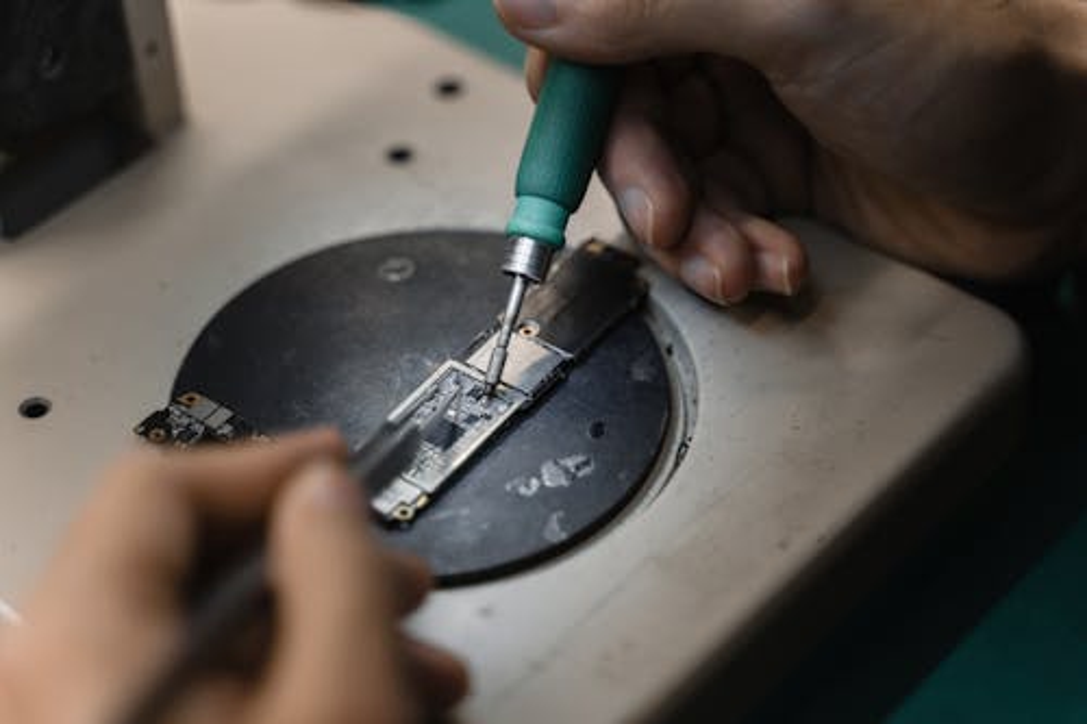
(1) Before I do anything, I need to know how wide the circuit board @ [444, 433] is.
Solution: 1.7 cm
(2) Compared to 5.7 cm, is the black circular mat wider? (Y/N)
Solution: Y
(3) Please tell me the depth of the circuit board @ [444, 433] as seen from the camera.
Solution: 43.4 cm
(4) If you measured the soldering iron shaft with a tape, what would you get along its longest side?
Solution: 2.6 cm
